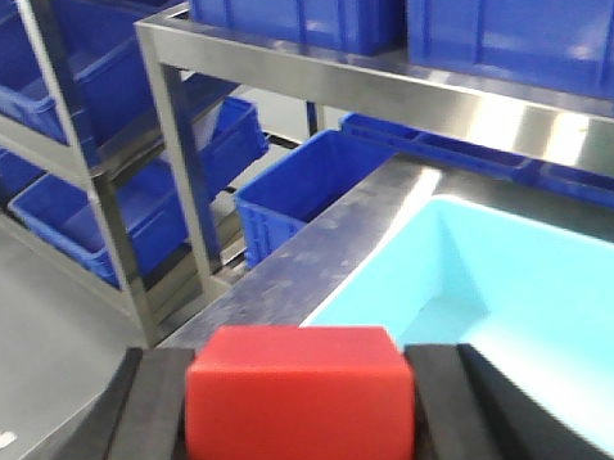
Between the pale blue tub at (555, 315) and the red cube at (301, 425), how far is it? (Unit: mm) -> ~431 mm
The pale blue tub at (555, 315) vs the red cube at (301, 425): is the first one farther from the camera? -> yes
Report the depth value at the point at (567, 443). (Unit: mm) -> ~82 mm
